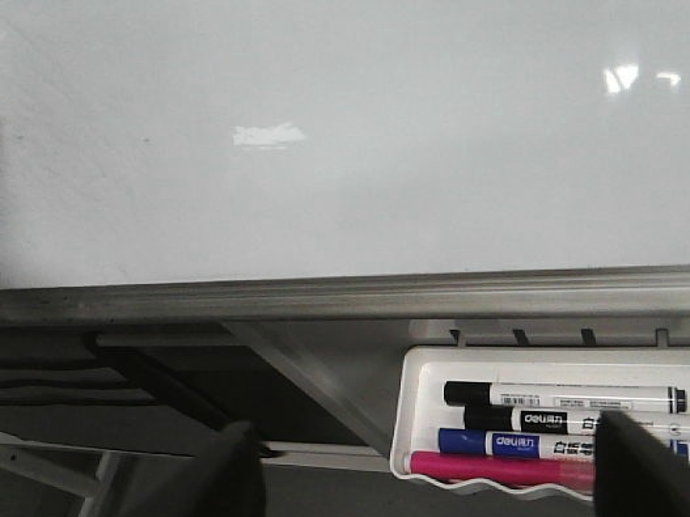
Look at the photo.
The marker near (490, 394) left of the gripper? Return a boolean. False
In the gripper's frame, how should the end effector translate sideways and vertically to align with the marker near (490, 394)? It's 45 mm right and 134 mm down.
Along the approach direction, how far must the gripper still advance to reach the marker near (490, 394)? 258 mm or so.
